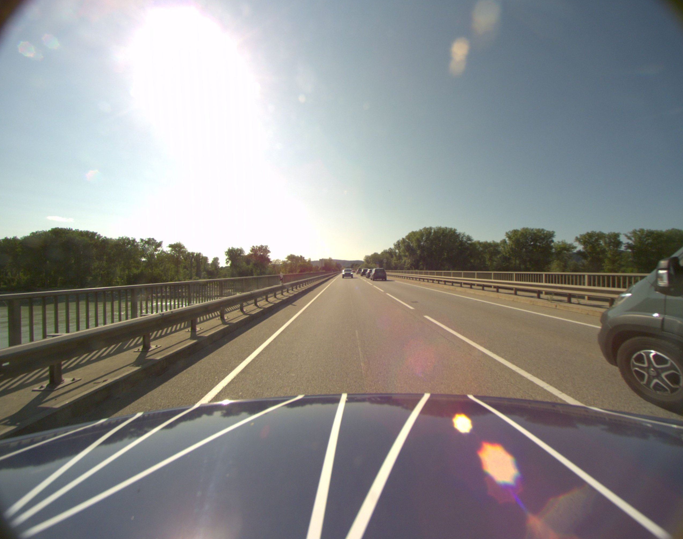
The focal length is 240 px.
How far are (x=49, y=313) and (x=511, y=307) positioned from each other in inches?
486

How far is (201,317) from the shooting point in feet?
18.2

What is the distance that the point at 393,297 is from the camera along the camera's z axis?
13.8m

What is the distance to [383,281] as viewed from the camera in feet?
95.6

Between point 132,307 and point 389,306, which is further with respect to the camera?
point 389,306

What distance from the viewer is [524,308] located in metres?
9.07

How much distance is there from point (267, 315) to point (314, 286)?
44.1 ft

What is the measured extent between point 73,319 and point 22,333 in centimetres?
67

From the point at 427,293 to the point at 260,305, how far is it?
10.1m

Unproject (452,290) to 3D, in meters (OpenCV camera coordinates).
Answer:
(7.45, 1.41, 16.17)

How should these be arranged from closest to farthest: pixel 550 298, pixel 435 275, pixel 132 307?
pixel 132 307 → pixel 550 298 → pixel 435 275

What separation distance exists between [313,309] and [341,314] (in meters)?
1.81

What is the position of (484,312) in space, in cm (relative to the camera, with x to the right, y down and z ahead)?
(518, 154, 874)

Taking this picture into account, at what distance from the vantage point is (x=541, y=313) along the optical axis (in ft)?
26.6

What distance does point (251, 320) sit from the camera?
7.59m

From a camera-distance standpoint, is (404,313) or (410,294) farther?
(410,294)

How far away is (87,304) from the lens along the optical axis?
4458 millimetres

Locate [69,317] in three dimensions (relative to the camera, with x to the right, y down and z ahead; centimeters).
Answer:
(-456, 81, 418)

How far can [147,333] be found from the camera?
13.2ft

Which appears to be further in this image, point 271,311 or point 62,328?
point 271,311

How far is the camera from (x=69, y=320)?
13.7 ft

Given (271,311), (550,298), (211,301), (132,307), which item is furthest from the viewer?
(550,298)

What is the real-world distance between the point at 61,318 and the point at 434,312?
933 centimetres
